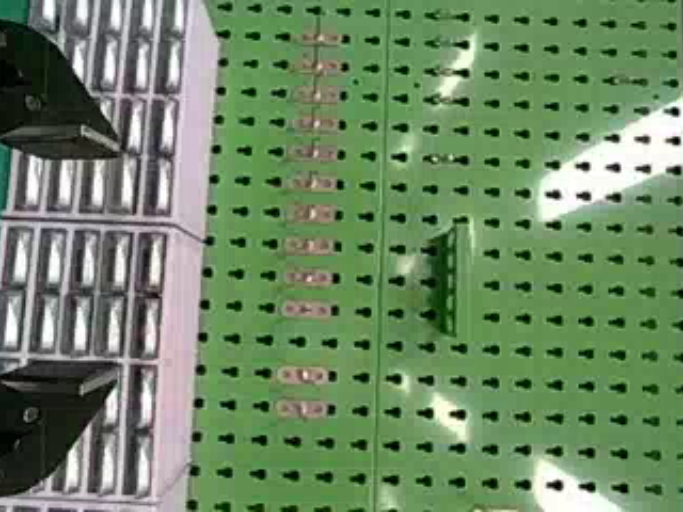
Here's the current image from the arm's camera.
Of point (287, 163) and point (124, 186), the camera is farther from point (287, 163).
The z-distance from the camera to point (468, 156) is 29.9 inches.
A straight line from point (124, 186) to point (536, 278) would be 24.3 inches long.
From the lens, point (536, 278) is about 29.3 inches away.
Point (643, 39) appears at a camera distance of 31.5 inches.
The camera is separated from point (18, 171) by 22.1 inches.
